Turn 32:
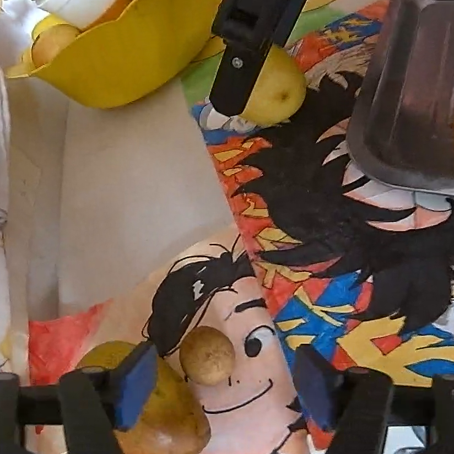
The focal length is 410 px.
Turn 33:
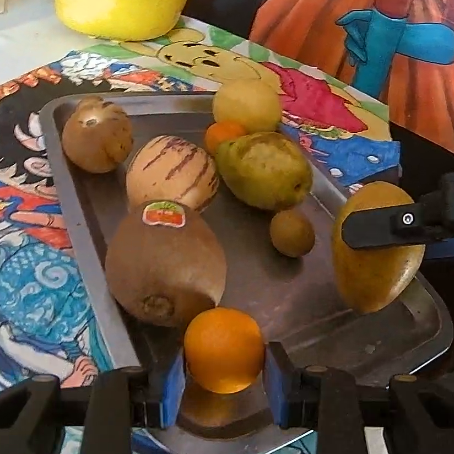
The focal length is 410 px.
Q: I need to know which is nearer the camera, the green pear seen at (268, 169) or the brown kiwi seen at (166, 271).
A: the brown kiwi
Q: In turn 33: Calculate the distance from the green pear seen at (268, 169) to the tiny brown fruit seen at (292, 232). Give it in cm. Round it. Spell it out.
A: four centimetres
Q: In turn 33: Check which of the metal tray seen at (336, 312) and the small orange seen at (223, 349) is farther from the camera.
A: the metal tray
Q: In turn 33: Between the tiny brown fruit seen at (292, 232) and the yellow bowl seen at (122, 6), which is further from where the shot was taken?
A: the yellow bowl
